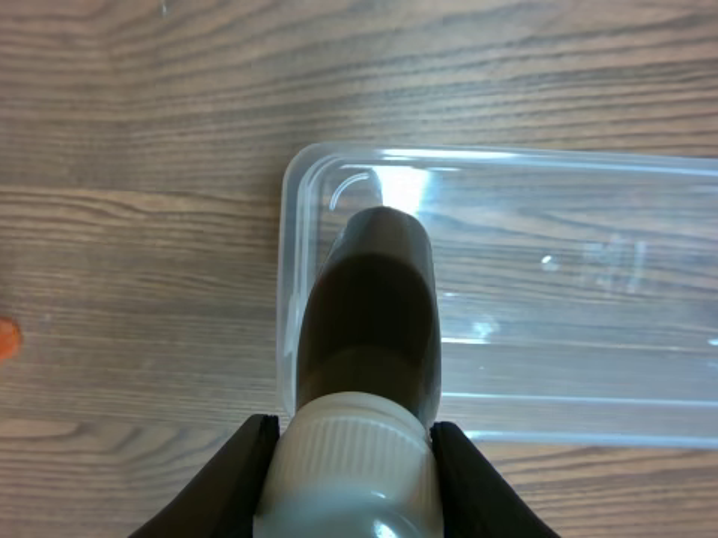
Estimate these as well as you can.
The surface at (265, 96) sits 0.284 meters from the camera.
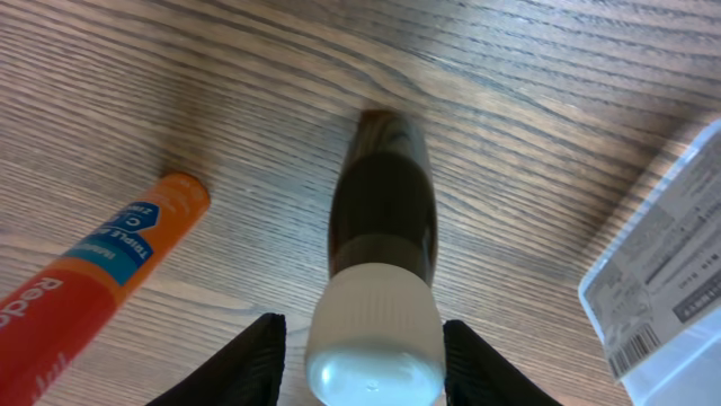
The surface at (205, 257) sits 0.206 meters from the camera.
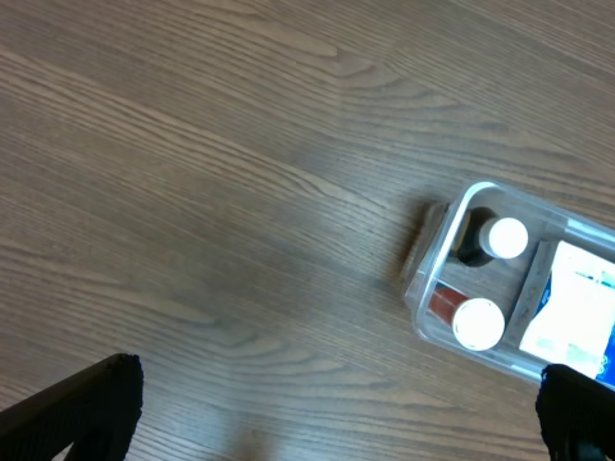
The surface at (246, 265) sits 0.401 meters from the camera.
